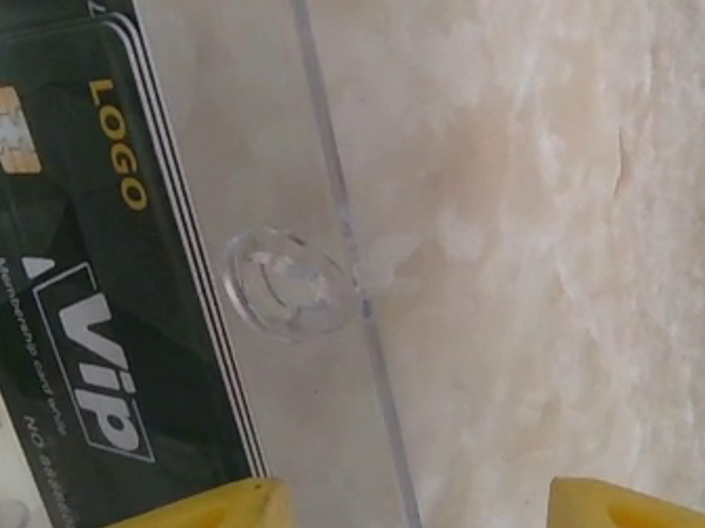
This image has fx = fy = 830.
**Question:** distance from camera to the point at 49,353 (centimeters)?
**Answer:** 11.9 centimeters

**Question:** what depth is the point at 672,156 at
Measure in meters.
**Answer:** 0.364 meters

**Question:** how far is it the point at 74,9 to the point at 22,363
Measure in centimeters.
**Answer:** 5.9 centimeters

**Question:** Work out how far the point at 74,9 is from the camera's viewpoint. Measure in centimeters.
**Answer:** 8.8 centimeters

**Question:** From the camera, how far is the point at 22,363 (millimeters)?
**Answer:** 125 millimeters

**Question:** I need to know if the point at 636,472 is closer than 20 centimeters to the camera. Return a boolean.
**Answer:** False

